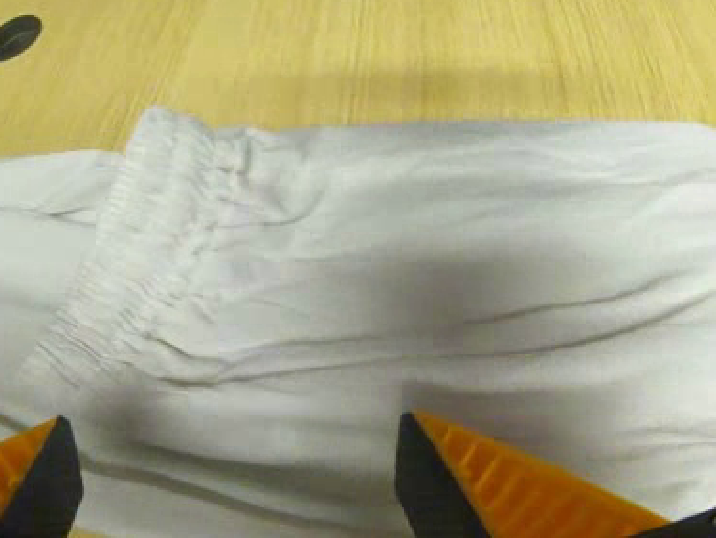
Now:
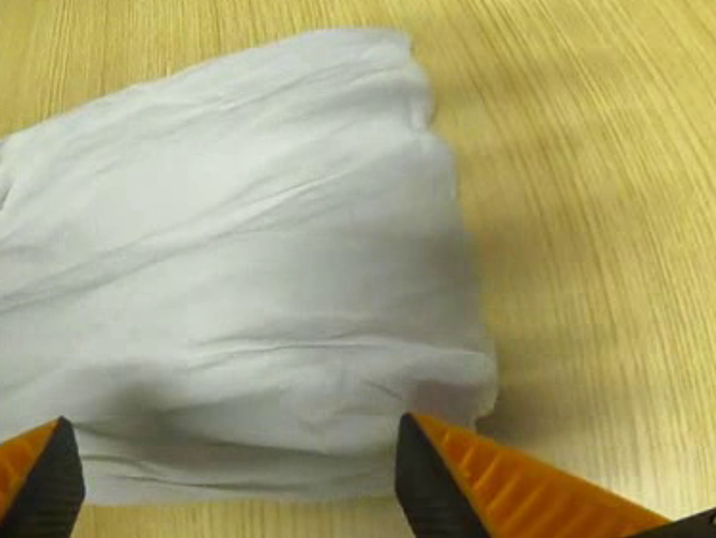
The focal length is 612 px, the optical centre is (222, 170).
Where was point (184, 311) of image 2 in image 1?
[605, 407]
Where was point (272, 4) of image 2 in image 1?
[623, 71]
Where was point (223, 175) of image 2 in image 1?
[630, 257]
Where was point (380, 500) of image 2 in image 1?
out of view
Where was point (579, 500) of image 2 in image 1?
on the gripper
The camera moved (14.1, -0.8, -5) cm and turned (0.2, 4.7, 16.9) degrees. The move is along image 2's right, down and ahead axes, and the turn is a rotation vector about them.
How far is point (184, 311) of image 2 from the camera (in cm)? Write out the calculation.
In image 1: (605, 407)
Lens distortion: too large to triangulate
Depth by eye ≈ 21.3 cm
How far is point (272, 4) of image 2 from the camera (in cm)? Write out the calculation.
In image 1: (623, 71)
Lens distortion: too large to triangulate
Depth by eye ≈ 35.0 cm
